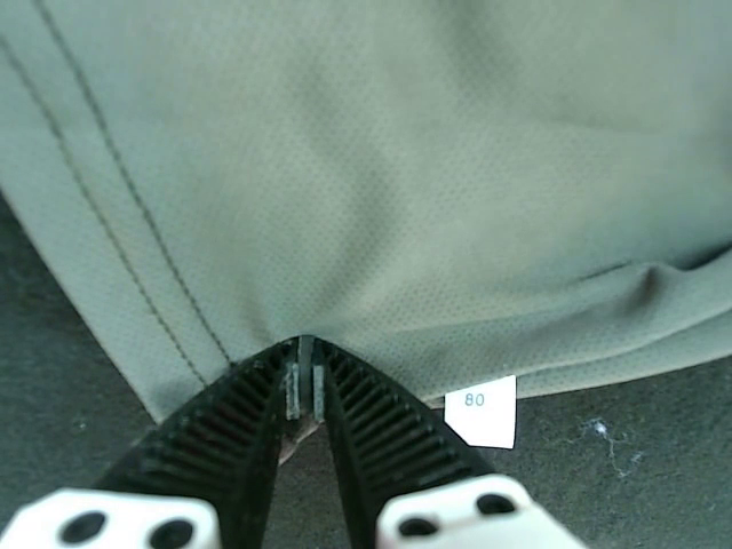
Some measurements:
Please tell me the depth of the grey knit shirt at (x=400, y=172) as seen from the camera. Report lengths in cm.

13.7 cm

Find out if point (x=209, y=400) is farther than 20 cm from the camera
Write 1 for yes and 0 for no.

0

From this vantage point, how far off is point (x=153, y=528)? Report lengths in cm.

8.6 cm

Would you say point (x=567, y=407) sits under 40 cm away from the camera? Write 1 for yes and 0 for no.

1

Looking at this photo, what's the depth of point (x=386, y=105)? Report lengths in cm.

13.2 cm

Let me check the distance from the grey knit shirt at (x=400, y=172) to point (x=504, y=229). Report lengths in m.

0.036 m

